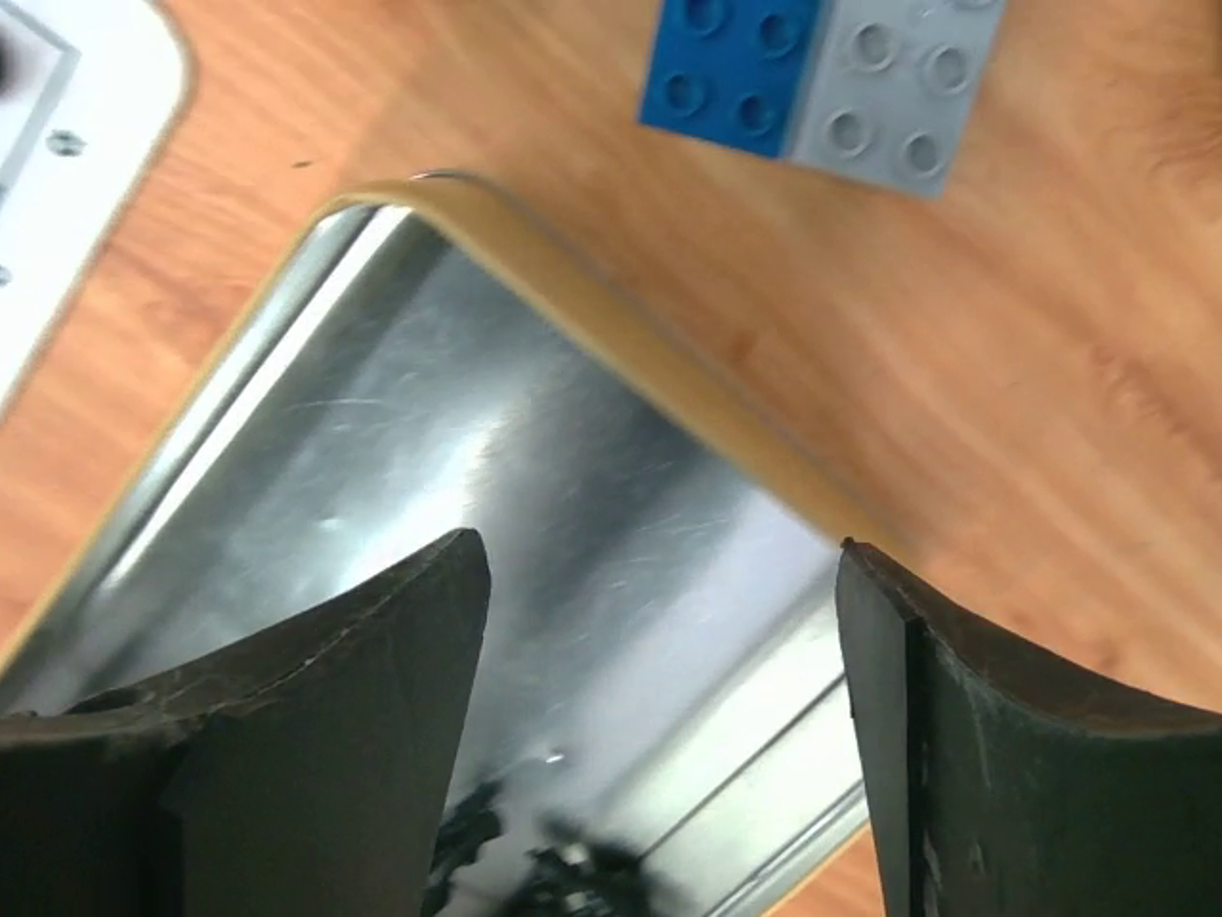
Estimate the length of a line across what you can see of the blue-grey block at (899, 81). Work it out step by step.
Real size ≈ 3.3 cm
Edges: (814, 55), (971, 103)
Size in the image = √((971 - 814)² + (103 - 55)²) = 164 px
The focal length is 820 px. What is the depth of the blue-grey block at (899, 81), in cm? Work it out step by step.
Distance = focal length × real size / size in the image = 820 × 3.3 / 164 = 16.5 cm
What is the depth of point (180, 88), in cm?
18.2
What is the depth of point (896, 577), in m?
0.117
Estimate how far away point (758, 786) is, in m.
0.268
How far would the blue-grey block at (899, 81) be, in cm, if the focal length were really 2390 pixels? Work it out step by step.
Distance = focal length × real size / size in the image = 2390 × 3.3 / 164 = 48.1 cm
